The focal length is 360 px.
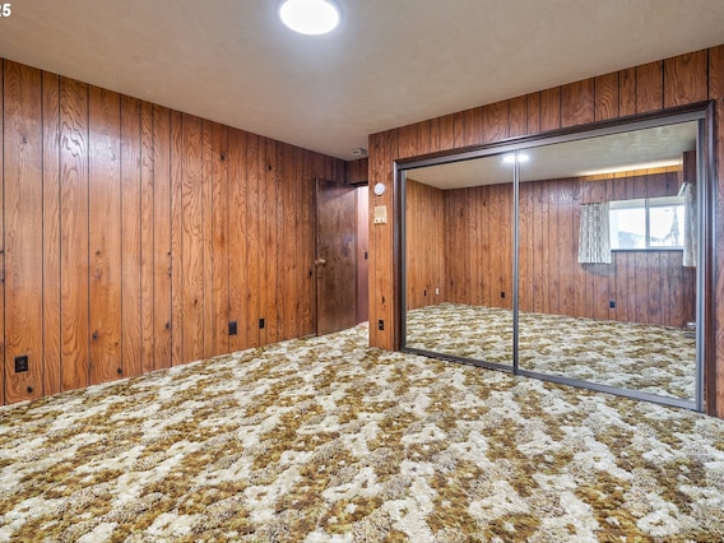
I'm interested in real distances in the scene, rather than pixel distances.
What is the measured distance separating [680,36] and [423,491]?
304 cm

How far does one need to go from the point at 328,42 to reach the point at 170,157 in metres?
1.98

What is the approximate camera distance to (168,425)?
222cm

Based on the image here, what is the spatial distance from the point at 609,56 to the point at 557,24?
630mm

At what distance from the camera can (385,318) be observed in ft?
13.0

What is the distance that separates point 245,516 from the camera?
4.70ft

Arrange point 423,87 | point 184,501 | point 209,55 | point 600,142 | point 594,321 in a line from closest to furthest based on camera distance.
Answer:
point 184,501 → point 209,55 → point 423,87 → point 600,142 → point 594,321

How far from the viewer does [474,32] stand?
7.21ft

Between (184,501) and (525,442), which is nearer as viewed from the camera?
(184,501)

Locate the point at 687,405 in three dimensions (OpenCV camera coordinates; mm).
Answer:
(2213, 914, 2430)

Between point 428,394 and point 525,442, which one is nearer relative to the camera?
point 525,442

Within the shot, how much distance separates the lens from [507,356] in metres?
3.76

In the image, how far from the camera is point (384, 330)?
400 cm

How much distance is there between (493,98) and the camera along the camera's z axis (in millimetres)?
3126

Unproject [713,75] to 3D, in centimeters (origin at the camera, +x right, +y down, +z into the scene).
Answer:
(228, -127, 233)

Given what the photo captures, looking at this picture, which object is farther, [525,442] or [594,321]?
[594,321]

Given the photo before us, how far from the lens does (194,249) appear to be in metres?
3.57

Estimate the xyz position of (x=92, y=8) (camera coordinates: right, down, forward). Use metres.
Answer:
(-1.47, -1.44, 1.95)

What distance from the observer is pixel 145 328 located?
3207mm

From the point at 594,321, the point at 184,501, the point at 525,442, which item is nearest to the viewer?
the point at 184,501

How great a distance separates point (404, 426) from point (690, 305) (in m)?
5.06

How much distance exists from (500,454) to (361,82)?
273 cm

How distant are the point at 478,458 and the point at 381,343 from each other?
222 cm
